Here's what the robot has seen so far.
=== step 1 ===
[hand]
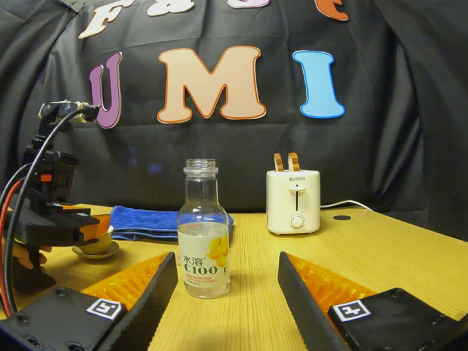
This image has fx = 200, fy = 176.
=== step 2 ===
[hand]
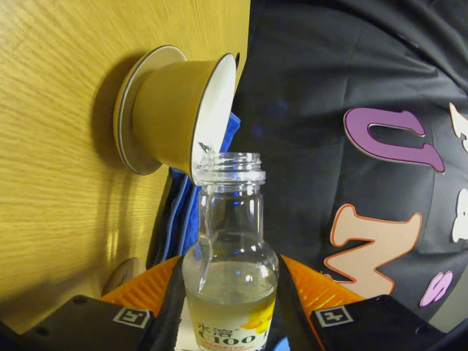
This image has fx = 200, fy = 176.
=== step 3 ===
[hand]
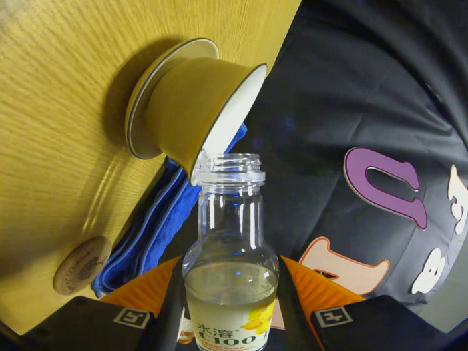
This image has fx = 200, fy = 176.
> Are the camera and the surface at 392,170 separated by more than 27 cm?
yes
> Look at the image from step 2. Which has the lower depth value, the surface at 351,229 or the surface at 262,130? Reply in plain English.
The nearer one is the surface at 351,229.
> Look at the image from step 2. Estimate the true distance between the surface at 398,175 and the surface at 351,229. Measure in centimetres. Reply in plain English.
Just about 27.6 cm.
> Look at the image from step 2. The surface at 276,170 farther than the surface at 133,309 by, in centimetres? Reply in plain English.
49.9 cm behind.
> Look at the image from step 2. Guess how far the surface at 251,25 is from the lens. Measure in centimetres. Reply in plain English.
The camera is 55.6 cm from the surface at 251,25.
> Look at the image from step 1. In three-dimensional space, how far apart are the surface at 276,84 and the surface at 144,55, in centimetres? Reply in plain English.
It's about 50.8 cm.
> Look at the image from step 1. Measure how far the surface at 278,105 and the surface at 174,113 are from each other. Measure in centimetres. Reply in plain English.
roughly 34.1 cm
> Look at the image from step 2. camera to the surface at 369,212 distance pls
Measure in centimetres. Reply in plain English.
47.7 cm, roughly.
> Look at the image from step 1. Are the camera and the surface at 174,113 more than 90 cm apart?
no
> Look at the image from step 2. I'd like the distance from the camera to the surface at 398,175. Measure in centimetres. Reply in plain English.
Roughly 48.9 cm from the viewpoint.
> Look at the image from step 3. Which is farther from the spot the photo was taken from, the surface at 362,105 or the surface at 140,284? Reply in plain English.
The surface at 362,105.
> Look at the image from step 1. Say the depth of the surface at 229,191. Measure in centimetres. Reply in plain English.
It's roughly 66.8 cm from the lens.
